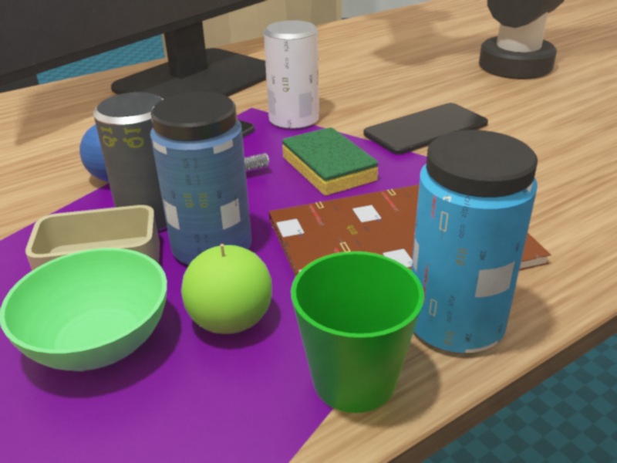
The estimated depth of the spot at pixel (42, 245) from the camera is 21.8 inches.
The distance from the camera to the monitor at (120, 24) is 31.4 inches.
The distance separating the phone at (423, 127) and the can at (292, 73) is roughly 6.9 inches.
From where the picture was taken, the phone at (423, 127) is about 30.2 inches away.
Seen from the camera, the spot at pixel (159, 406) lies at a depth of 16.7 inches.
Of the bowl at (85, 308) and the can at (292, 73), the one nearer the lens is the bowl.
